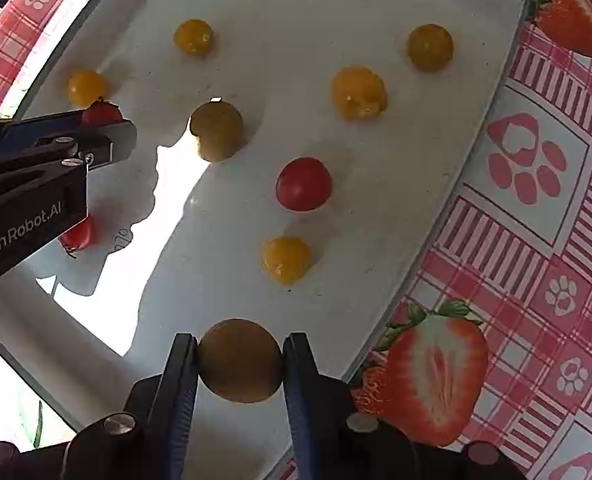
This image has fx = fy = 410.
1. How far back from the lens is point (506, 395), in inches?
6
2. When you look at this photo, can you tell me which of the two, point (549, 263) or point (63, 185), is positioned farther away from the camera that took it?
point (549, 263)
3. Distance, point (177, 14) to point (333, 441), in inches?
9
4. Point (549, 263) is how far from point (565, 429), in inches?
3
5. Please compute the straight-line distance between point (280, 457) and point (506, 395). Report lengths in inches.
4
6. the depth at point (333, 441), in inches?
3
